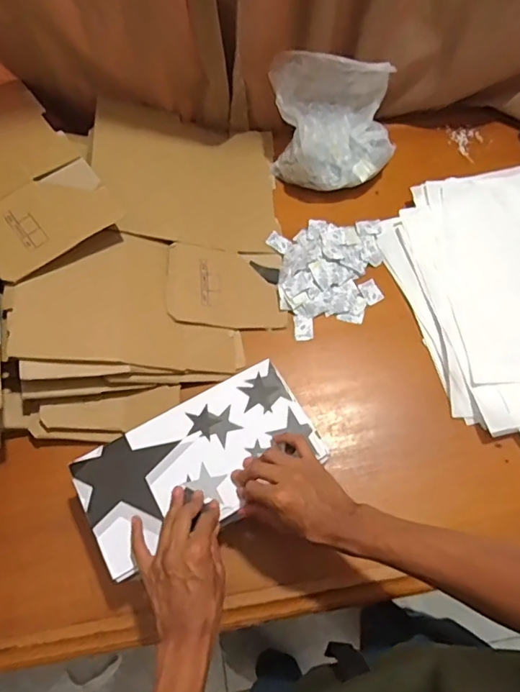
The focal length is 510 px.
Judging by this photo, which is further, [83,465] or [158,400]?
[158,400]

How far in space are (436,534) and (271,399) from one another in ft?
0.822

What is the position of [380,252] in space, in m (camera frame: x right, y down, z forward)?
(0.201, -0.155, 0.848)

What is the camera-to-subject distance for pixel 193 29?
723mm

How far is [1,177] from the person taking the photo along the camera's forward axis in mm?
751

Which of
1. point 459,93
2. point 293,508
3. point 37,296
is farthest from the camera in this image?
point 459,93

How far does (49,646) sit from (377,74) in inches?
38.32

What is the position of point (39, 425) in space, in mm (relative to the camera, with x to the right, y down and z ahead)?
(-304, 110, 703)

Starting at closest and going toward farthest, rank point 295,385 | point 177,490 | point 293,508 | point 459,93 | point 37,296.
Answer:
1. point 293,508
2. point 177,490
3. point 37,296
4. point 295,385
5. point 459,93

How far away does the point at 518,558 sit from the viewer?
1.369 feet

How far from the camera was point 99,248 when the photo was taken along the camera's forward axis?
2.451 feet

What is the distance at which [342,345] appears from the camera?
2.581ft

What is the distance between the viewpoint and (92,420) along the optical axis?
717mm

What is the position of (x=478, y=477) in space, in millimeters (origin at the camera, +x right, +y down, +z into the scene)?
(303, 183, 706)

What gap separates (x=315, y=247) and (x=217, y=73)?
304 millimetres

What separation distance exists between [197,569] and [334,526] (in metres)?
0.144

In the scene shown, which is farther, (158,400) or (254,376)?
(158,400)

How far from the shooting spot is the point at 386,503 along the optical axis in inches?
26.84

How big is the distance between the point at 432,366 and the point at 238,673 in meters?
0.993

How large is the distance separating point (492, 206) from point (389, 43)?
319 millimetres

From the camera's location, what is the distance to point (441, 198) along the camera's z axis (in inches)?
33.07

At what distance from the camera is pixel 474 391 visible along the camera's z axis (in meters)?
0.723
